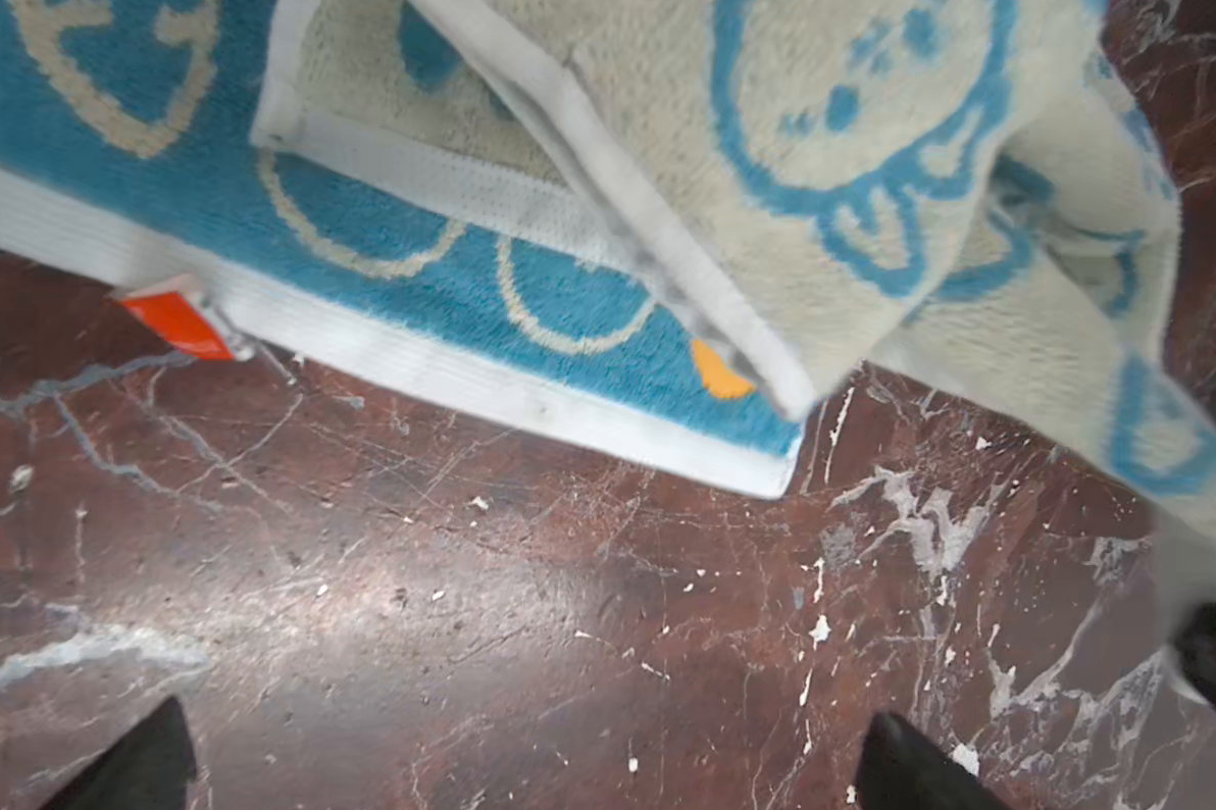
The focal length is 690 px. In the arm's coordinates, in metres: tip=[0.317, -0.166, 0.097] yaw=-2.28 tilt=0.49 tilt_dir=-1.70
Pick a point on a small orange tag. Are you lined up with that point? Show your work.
Small orange tag: pixel (166, 311)
Where the gripper would land: (368, 511)
Offset right in the image ≈ -0.041 m
Offset up in the image ≈ 0.049 m
Image right, in the arm's axes = (cos(yaw), sin(yaw)) = (cos(-2.28), sin(-2.28)) = (-0.651, -0.759)
Image up, in the arm's axes = (-sin(yaw), cos(yaw)) = (0.759, -0.651)
Move = offset right × image right + offset up × image up = -0.041 × (-0.651, -0.759) + 0.049 × (0.759, -0.651) = (0.064, -0.001) m
Goal = tip + move = (0.317, -0.166) + (0.064, -0.001) = (0.381, -0.167) m
Distance to move = √(0.064² + (-0.001)²) = 0.064 m
Lined up (within 0.02 m)? 0.064 ≥ 0.02, so no
